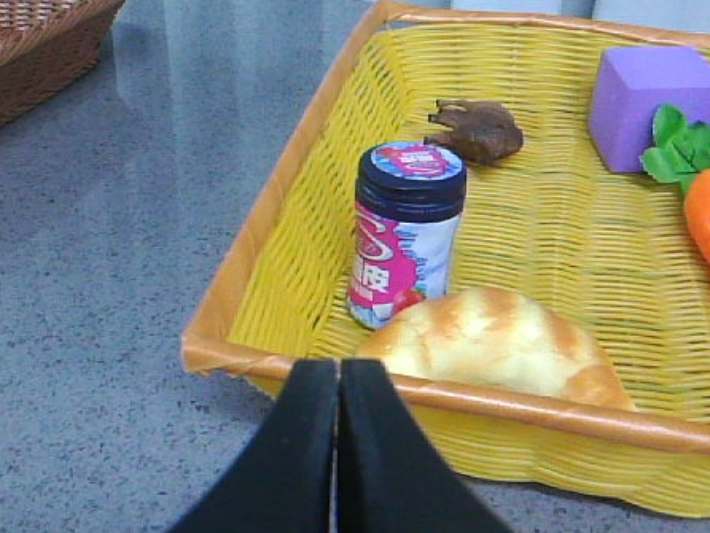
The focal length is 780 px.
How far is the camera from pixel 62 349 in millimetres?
352

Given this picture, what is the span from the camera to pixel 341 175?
0.398 meters

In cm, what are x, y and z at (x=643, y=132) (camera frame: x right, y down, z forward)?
(16.7, -7.7, 45.0)

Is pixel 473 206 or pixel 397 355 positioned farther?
pixel 473 206

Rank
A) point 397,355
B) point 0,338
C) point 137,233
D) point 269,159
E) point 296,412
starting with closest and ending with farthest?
point 296,412, point 397,355, point 0,338, point 137,233, point 269,159

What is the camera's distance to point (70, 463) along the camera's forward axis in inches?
12.02

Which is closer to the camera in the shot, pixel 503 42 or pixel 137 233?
pixel 137 233

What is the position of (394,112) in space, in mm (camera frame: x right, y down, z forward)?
(25, -100, 498)

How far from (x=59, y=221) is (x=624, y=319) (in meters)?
0.298

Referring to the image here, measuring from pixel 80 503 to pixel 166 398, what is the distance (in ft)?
0.180

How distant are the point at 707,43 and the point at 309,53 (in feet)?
0.938

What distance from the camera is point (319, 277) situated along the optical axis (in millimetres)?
356

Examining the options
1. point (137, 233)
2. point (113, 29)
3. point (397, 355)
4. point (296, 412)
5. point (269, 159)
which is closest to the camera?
point (296, 412)

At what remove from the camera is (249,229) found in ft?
0.980

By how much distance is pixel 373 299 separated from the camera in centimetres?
33.7

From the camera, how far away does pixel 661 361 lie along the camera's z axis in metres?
0.348

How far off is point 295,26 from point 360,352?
429 millimetres

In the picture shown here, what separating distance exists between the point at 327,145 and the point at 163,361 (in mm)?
129

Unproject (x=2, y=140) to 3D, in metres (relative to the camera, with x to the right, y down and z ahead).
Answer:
(-0.223, -0.080, 0.492)

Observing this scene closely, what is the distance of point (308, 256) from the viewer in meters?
0.346

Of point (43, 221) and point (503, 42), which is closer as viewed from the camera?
point (43, 221)

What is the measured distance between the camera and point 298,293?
1.095 ft

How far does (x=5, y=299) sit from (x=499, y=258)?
0.244 meters
